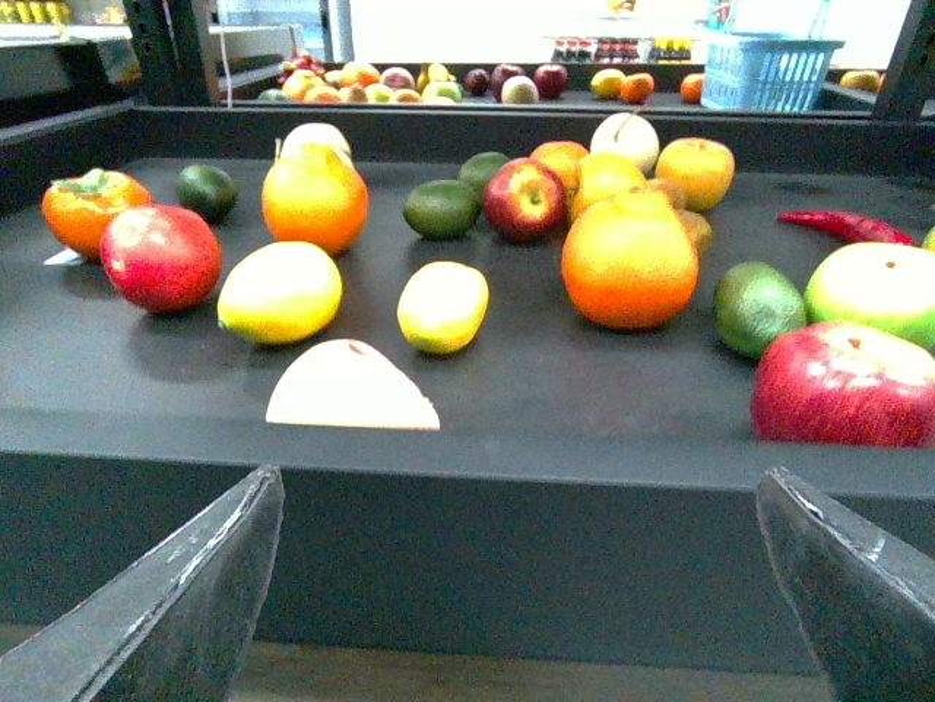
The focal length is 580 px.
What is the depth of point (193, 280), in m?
0.431
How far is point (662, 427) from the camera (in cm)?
33.1
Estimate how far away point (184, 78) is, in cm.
90.9
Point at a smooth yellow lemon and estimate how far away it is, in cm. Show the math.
Position in the image: (441, 306)
Edge pixels: (404, 288), (479, 326)
Size in pixels = √((479 - 404)² + (326 - 288)²) = 84 px
True size ≈ 5.8 cm
Distance = focal length × true size / size in pixels = 580 × 5.8 / 84 = 40.0 cm
